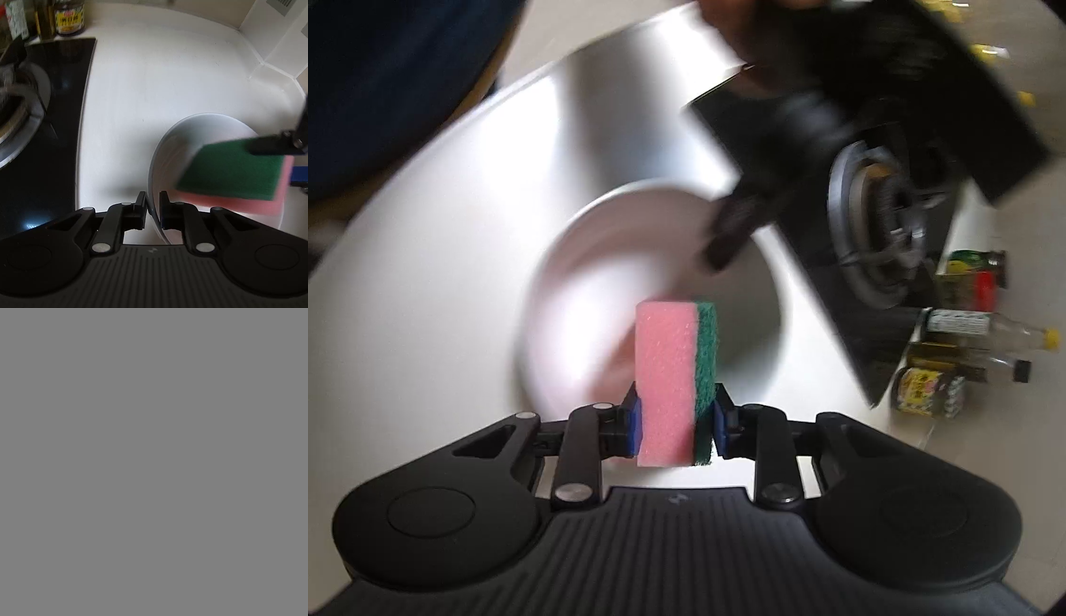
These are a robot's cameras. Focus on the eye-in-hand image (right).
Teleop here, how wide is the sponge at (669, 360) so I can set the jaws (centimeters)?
2.8cm.
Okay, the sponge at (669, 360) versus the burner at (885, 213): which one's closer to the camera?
The sponge.
